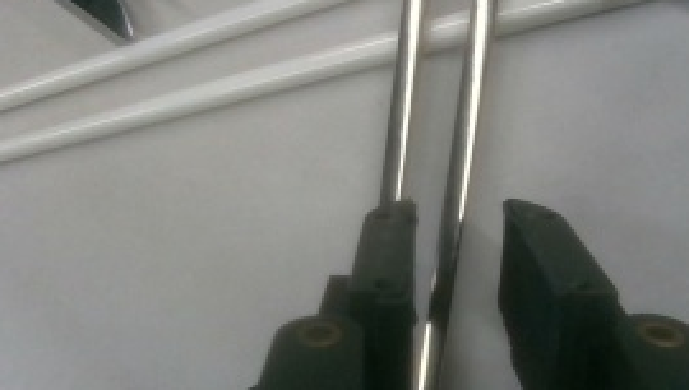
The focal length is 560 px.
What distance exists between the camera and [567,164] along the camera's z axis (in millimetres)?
121

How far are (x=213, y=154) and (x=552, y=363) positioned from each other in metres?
0.10

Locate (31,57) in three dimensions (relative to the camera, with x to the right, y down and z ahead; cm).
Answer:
(-8.4, -3.7, 16.2)

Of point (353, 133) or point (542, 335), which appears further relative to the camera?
point (353, 133)

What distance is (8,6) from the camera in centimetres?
16.7

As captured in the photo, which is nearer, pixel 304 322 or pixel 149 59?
pixel 304 322

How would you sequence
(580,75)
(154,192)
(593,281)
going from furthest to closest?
(154,192)
(580,75)
(593,281)

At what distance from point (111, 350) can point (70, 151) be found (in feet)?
0.17

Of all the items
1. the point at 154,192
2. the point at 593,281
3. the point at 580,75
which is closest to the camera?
the point at 593,281

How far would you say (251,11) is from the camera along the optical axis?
0.482 feet

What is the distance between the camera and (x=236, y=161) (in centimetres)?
14.1

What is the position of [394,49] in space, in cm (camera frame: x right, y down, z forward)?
(1.3, -3.6, 13.6)

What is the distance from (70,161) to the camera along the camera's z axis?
153mm

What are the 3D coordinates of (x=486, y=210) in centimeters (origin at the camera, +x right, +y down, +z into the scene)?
(3.2, 0.4, 12.4)

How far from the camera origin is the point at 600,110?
0.12 metres

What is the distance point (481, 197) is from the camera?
124mm

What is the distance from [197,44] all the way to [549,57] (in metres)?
0.09

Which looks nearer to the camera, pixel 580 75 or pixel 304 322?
pixel 304 322

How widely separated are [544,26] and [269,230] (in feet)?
0.27

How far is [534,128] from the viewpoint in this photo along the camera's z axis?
12.4cm

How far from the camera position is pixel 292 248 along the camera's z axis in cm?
13.3

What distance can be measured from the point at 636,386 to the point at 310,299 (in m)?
0.08
